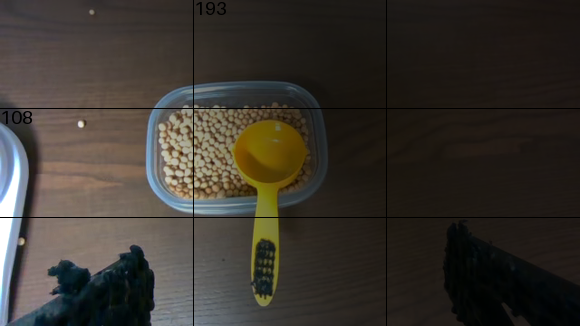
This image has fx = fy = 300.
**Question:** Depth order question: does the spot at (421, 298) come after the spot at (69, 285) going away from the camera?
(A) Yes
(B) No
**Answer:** A

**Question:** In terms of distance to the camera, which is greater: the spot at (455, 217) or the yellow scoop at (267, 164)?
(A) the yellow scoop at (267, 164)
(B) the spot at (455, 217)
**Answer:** B

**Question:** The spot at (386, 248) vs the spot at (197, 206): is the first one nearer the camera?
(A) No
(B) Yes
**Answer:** A

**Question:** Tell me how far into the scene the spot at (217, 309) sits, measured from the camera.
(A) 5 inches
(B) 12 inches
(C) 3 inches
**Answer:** B

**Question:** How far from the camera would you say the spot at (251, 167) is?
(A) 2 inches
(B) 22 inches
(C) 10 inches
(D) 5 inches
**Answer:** C

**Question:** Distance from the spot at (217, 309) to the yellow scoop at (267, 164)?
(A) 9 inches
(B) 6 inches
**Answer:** B

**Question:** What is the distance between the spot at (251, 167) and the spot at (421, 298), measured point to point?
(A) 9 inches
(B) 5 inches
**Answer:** A

